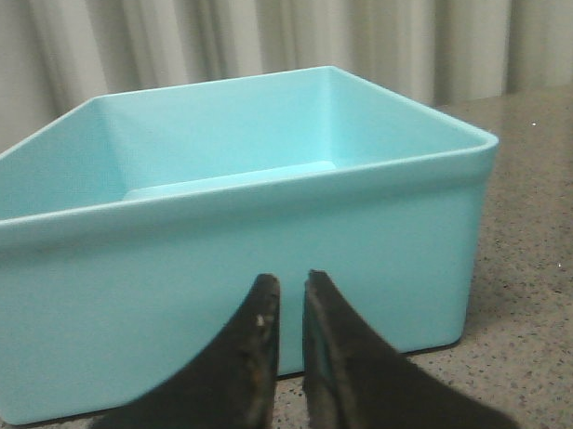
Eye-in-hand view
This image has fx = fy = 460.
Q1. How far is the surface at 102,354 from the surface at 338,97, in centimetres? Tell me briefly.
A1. approx 31.6 cm

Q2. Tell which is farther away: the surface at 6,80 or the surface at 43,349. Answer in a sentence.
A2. The surface at 6,80 is the more distant one.

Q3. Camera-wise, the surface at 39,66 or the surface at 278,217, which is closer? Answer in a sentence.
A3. That would be the surface at 278,217.

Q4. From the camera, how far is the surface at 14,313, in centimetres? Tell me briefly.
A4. Somewhere near 18.2 cm.

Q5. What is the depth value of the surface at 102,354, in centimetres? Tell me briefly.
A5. Looks like 19.6 cm.

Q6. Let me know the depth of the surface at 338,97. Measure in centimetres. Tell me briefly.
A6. Roughly 43.2 cm.

